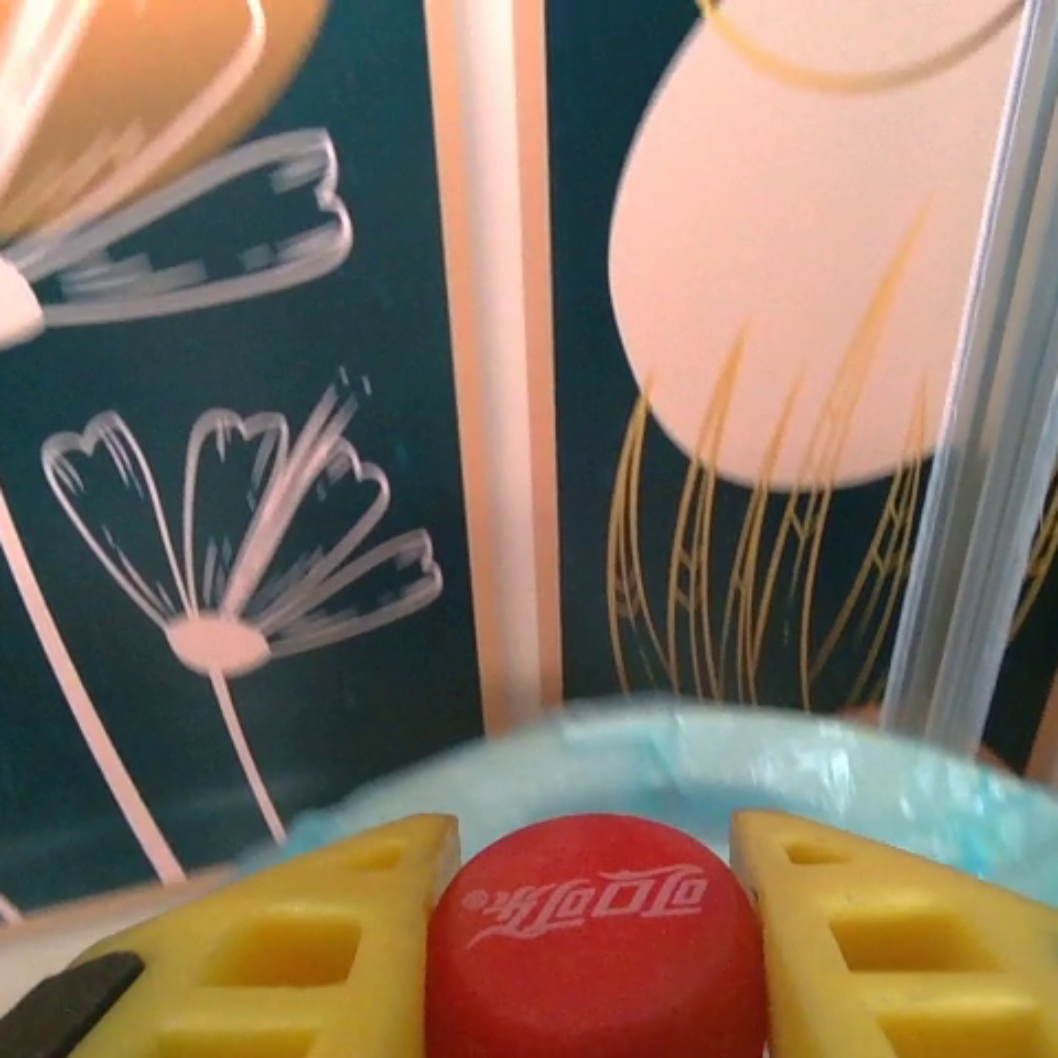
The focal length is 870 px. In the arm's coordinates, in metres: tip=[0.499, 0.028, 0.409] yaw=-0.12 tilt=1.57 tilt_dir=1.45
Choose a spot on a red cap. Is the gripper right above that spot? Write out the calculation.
Red cap: at (596, 970)
Where the gripper would land: (591, 859)
Offset right in the picture ≈ 0.000 m
Offset up in the picture ≈ -0.020 m
Picture right, in the arm's axes = (cos(yaw), sin(yaw)) = (cos(-0.12), sin(-0.12)) = (0.993, -0.120)
Picture up, in the arm's axes = (-sin(yaw), cos(yaw)) = (0.120, 0.993)
Move = offset right × picture right + offset up × picture up = 0.000 × (0.993, -0.120) + (-0.020) × (0.120, 0.993) = (-0.002, -0.020) m
Goal = tip + move = (0.499, 0.028) + (-0.002, -0.020) = (0.497, 0.008) m
Length of the move = √((-0.002)² + (-0.020)²) = 0.02010 m
Lined up (within 0.02 m)? 0.02010 ≥ 0.02, so no
